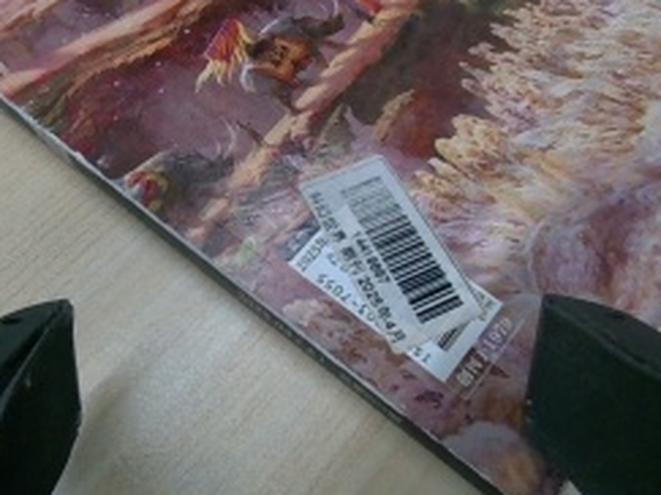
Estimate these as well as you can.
the white barcode sticker located at (414, 289) how wide
2 cm
Figure out the length of the white barcode sticker located at (414, 289).
4 cm
From the camera, how far is the white barcode label located at (436, 354)?
11 cm
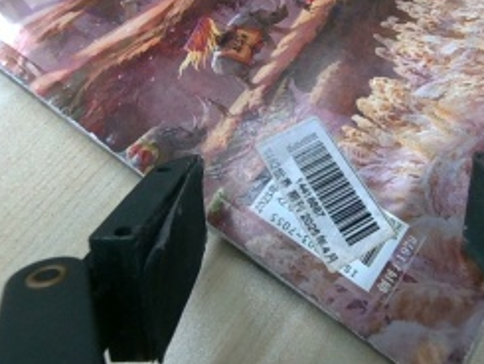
From the camera, how far is the white barcode sticker located at (334, 208)?
11 cm
